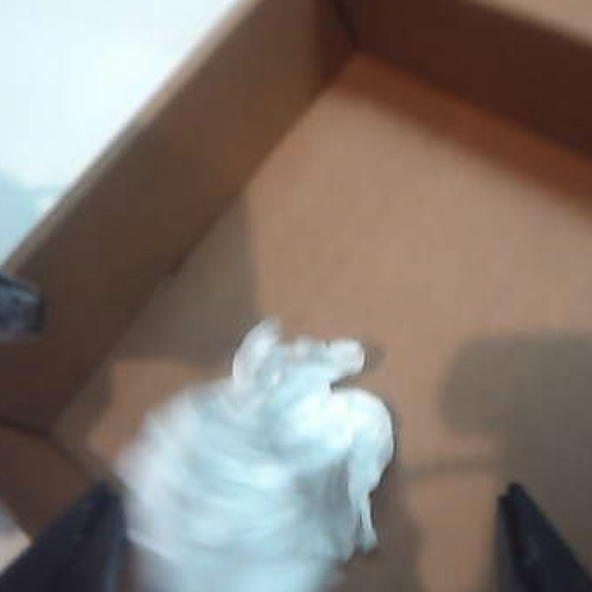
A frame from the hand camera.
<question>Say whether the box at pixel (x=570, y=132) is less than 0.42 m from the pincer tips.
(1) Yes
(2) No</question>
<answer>1</answer>
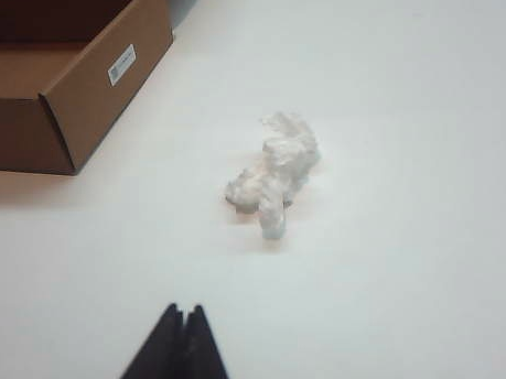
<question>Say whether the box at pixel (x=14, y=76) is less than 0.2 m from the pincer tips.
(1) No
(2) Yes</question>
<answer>1</answer>
